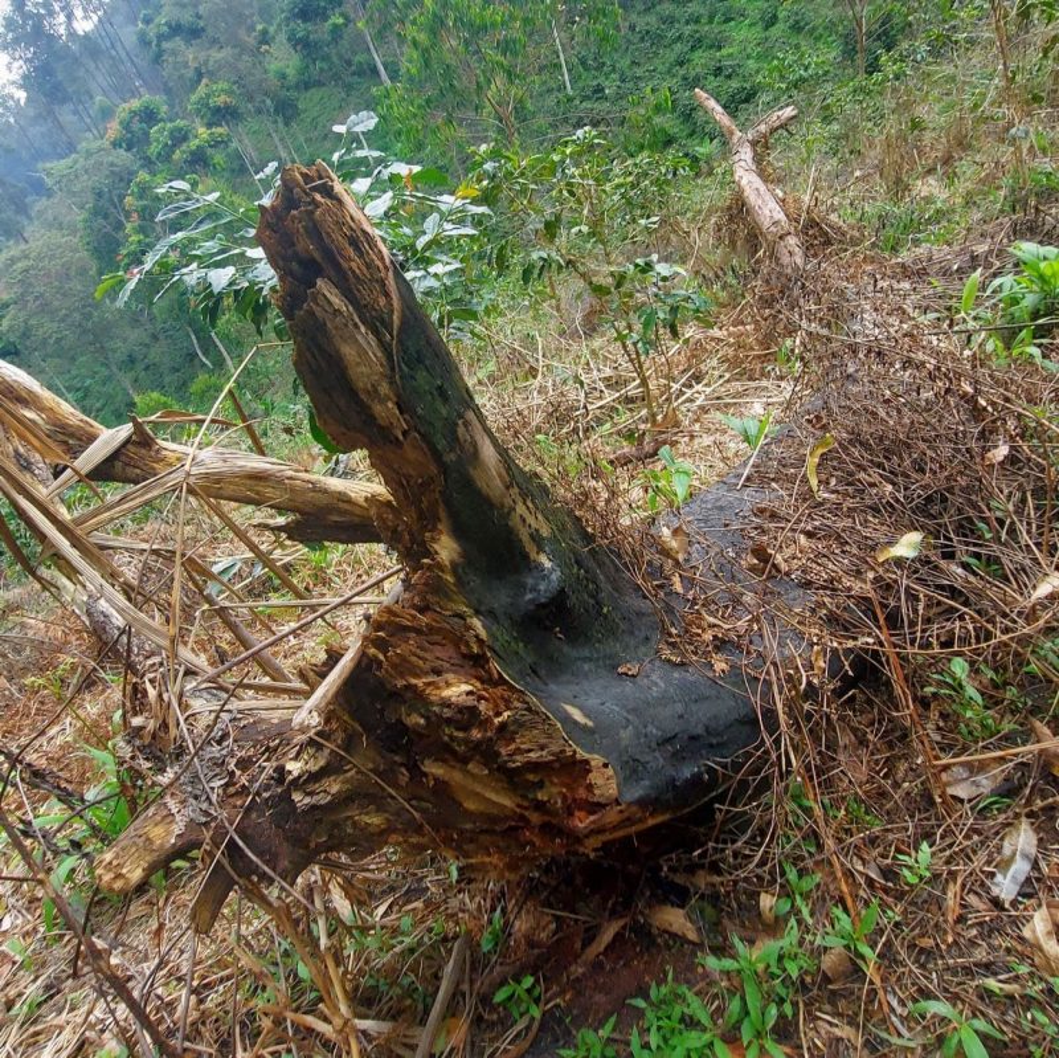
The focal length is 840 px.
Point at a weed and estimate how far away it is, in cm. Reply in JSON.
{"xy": [966, 701], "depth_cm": 143.9}
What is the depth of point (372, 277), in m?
1.191
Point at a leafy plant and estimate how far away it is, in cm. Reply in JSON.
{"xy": [245, 268], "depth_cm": 192.6}
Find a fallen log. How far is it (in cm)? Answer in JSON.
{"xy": [473, 624], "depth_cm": 126.8}
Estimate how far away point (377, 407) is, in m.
1.219
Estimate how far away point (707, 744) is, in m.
1.374
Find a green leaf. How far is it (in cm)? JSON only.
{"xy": [814, 461], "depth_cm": 175.7}
